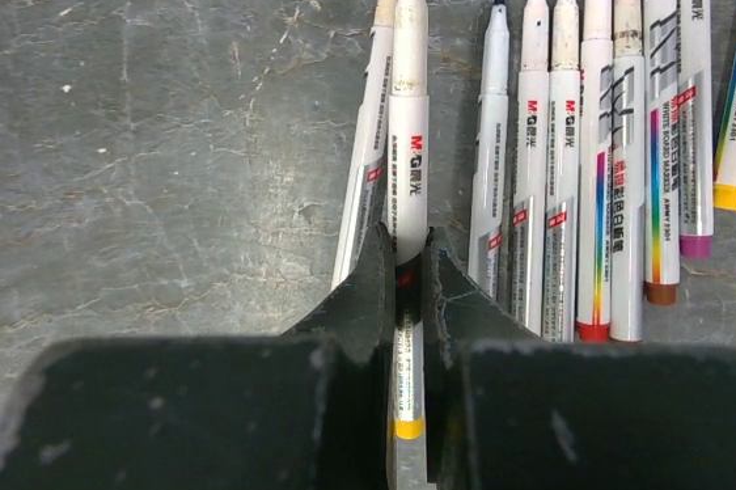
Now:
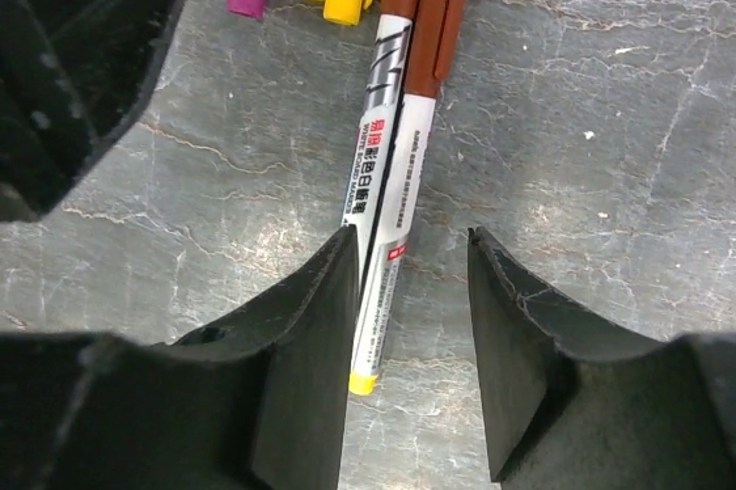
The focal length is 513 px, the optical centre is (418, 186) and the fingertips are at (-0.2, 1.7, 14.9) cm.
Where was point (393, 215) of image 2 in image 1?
out of view
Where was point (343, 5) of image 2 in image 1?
out of view
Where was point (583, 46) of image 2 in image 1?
[35, 19]
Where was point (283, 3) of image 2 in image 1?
out of view
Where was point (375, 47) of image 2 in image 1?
out of view
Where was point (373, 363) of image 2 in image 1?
out of view
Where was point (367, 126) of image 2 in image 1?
out of view
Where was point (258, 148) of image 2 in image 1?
out of view
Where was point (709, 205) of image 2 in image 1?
[179, 113]
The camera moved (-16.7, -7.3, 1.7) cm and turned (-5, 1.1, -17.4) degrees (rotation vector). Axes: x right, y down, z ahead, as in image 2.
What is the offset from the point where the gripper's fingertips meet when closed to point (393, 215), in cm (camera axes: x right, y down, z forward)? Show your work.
Same point in image 1: out of view, so can't triangulate
Estimated depth ≈ 15.8 cm
Right of the camera = (x - centre x) × depth / focal length = (393 - 418) × 15.8 / 513 = -0.8 cm
Down from the camera = (y - centre y) × depth / focal length = (215 - 186) × 15.8 / 513 = 0.9 cm
From the fingertips = (right, down, depth) - fingertips = (-0.8, 0.9, 15.8) - (-0.2, 1.7, 14.9) = (-0.6, -0.8, 0.9) cm
Is that point where the fingertips would close? maybe
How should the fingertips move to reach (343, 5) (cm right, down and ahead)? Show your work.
Same point in image 1: out of view, so can't triangulate
Estimated depth ≈ 15.3 cm
Right of the camera = (x - centre x) × depth / focal length = (343 - 418) × 15.3 / 513 = -2.2 cm
Down from the camera = (y - centre y) × depth / focal length = (5 - 186) × 15.3 / 513 = -5.4 cm
From the fingertips = (right, down, depth) - fingertips = (-2.2, -5.4, 15.3) - (-0.2, 1.7, 14.9) = (-2.0, -7.1, 0.4) cm
Is that point where the fingertips would close? no
